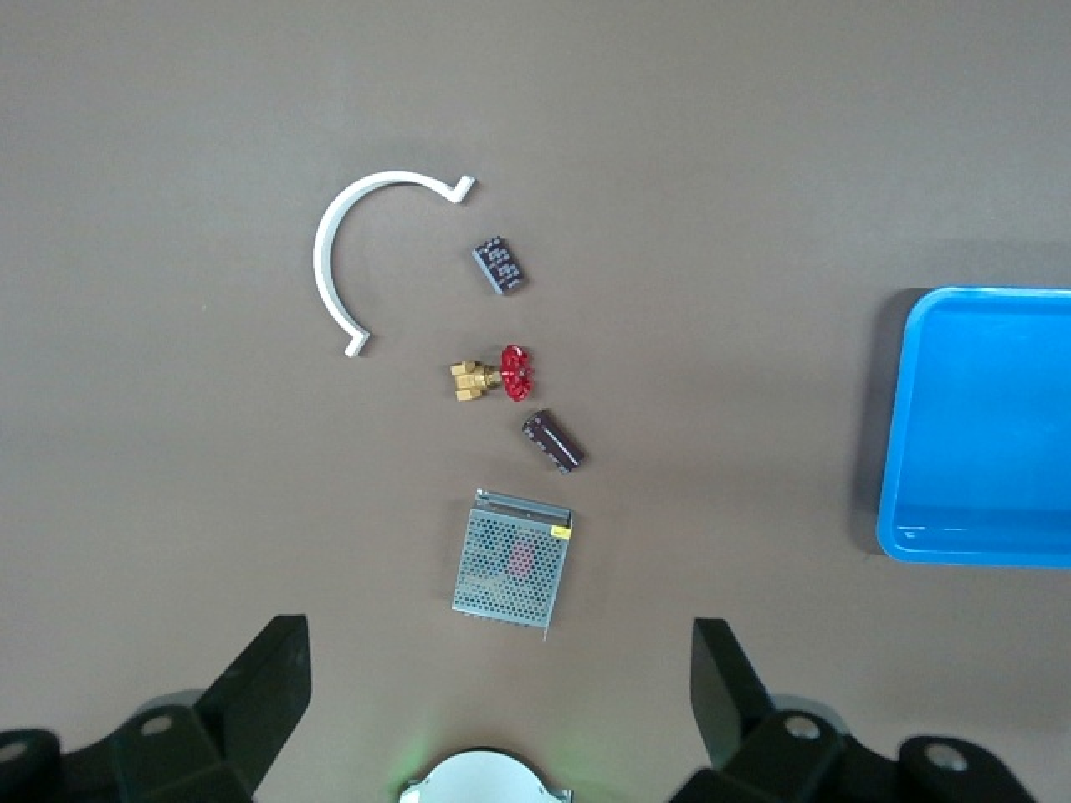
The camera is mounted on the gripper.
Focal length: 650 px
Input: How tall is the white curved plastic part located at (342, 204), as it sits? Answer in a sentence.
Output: It's 0.024 m tall.
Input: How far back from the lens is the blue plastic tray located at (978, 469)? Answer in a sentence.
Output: I'd estimate 0.631 m.
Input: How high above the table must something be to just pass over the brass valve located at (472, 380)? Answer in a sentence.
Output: It reaches 0.025 m.
